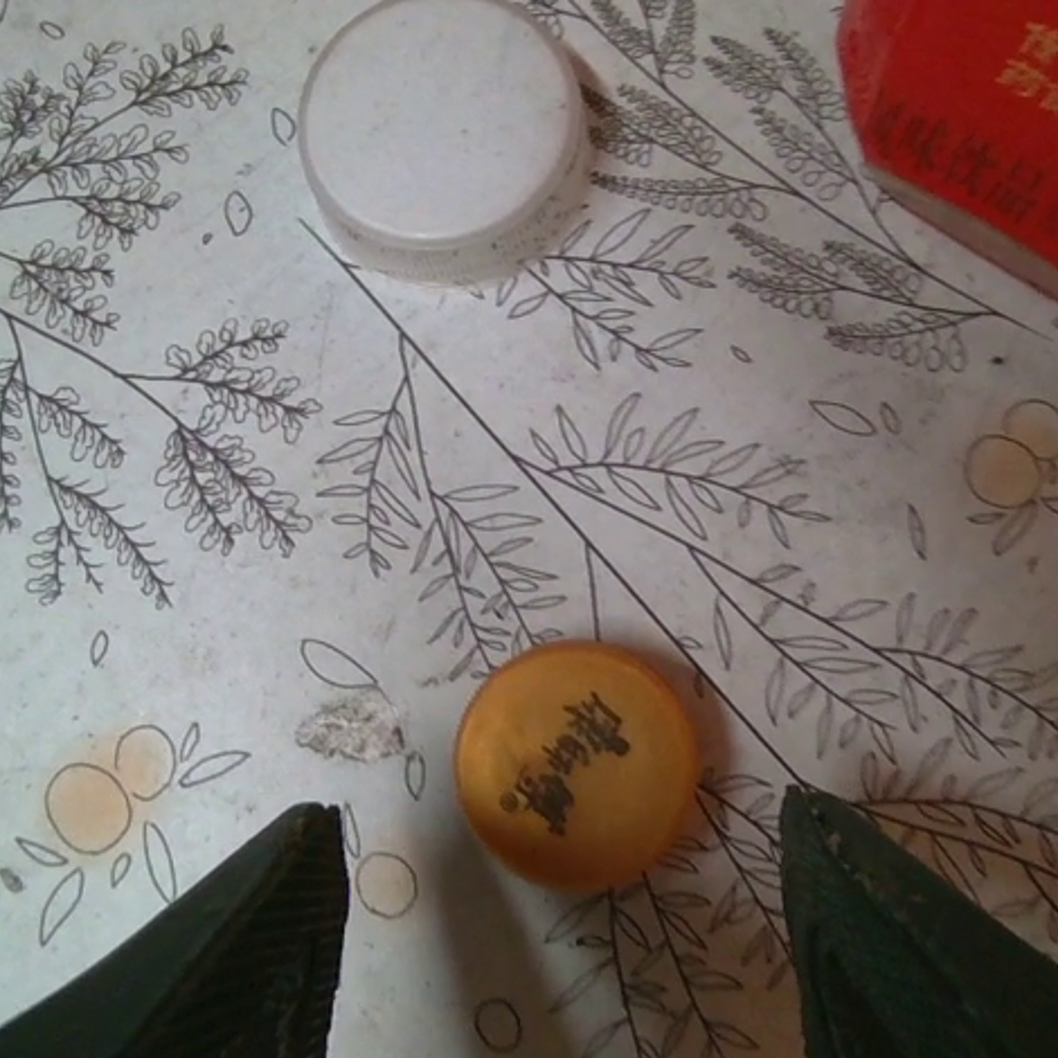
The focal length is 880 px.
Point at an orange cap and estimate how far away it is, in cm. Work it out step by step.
Position in the image: (577, 759)
Edges: (490, 678), (663, 851)
Apparent size = sqrt((663 - 490)**2 + (851 - 678)**2) = 245 px
True size ~ 2.9 cm
Distance = focal length * true size / apparent size = 880 * 2.9 / 245 = 10.4 cm
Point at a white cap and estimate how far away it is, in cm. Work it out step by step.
Position in the image: (442, 113)
Edges: (300, 141), (584, 141)
Apparent size = 584 - 300 = 284 px
True size ~ 3.9 cm
Distance = focal length * true size / apparent size = 880 * 3.9 / 284 = 12.1 cm
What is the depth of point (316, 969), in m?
0.086
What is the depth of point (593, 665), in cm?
10.5
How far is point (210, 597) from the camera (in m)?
0.120
